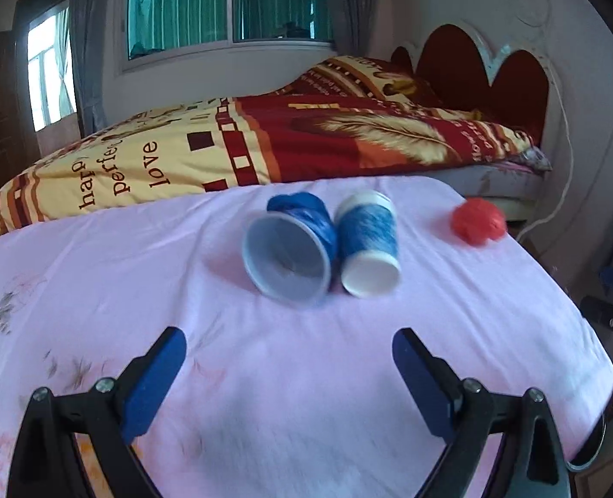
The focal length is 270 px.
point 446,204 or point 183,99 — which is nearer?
point 446,204

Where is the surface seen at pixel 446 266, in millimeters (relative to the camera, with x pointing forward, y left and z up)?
(273, -161, -19)

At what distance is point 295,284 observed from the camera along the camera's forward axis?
248 mm

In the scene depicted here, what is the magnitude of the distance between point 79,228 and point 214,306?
34.2cm

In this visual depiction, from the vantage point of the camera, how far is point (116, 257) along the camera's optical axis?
0.28 metres

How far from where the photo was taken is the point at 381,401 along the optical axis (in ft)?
0.51

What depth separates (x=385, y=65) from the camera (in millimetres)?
1214

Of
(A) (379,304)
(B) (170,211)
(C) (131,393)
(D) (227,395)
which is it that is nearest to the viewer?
(C) (131,393)

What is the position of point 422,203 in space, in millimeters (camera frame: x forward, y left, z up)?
(400, -190, 75)

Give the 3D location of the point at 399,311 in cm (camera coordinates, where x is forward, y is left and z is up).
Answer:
(22.3, -8.5, -5.6)

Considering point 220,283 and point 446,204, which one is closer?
point 220,283

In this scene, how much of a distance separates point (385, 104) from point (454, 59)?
67.6 centimetres

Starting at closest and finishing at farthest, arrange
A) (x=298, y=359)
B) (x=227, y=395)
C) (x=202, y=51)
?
(x=227, y=395), (x=298, y=359), (x=202, y=51)

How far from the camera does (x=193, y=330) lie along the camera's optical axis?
201 mm

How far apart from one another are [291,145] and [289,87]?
4.319 ft

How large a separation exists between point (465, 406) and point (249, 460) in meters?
0.13

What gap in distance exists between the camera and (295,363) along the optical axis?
0.18 m

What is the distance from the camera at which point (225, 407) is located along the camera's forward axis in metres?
0.15

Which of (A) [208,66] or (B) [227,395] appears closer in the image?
(B) [227,395]

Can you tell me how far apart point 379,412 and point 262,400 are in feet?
0.27

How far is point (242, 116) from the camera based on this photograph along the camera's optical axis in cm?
53.2

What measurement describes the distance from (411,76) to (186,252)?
1497 millimetres

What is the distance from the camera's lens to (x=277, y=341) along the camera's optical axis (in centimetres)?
19.9
